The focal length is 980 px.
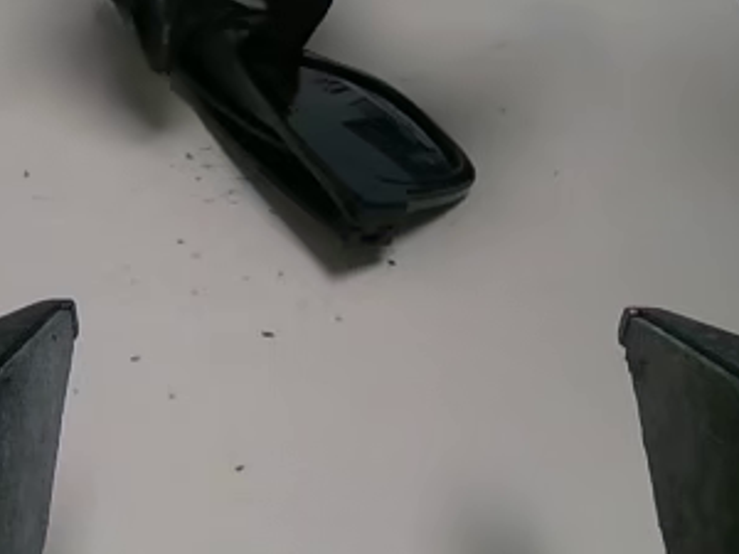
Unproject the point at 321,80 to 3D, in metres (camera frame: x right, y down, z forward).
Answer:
(-0.012, -0.050, 0.242)

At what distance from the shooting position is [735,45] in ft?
0.92

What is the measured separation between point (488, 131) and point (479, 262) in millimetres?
49

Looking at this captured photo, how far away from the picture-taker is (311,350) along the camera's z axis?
0.19 meters

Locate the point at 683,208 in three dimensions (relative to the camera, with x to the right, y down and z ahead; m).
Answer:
(0.070, -0.016, 0.227)

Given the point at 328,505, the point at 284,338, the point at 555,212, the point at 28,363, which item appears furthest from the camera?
the point at 555,212

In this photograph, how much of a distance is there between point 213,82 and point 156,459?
0.10m

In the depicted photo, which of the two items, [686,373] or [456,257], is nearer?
[686,373]

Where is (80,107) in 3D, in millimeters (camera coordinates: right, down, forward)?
(-78, -46, 252)

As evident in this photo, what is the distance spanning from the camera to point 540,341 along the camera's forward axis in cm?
19.5

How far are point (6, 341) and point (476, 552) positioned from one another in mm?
89

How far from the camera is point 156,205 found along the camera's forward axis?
0.22 meters

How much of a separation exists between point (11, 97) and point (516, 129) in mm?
136

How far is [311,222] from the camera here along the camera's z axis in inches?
8.65

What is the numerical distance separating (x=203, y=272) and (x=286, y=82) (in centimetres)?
5.6

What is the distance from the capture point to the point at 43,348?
0.11 metres

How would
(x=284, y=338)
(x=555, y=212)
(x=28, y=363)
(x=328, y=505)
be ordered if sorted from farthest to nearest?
(x=555, y=212), (x=284, y=338), (x=328, y=505), (x=28, y=363)

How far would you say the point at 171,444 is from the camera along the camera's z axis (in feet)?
0.57

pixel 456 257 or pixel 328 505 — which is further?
pixel 456 257

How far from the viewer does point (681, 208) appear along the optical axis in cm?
22.7

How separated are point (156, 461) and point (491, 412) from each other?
61mm

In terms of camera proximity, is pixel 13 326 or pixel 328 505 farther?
pixel 328 505

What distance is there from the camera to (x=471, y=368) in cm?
18.9
